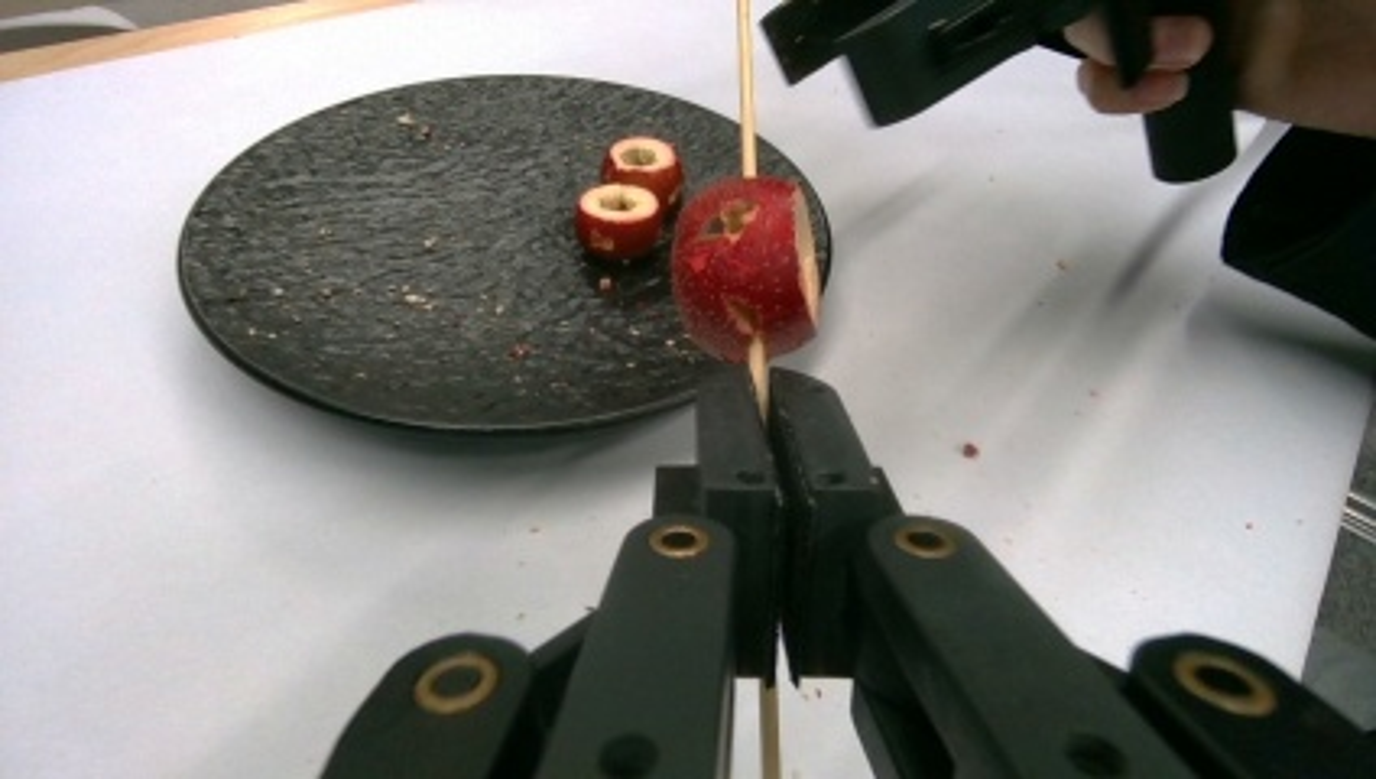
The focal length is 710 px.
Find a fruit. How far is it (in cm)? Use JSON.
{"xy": [748, 280], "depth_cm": 8.9}
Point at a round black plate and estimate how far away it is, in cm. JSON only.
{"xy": [394, 284], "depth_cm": 22.3}
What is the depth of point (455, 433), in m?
0.169
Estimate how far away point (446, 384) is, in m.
0.188
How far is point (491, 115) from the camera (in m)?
0.295
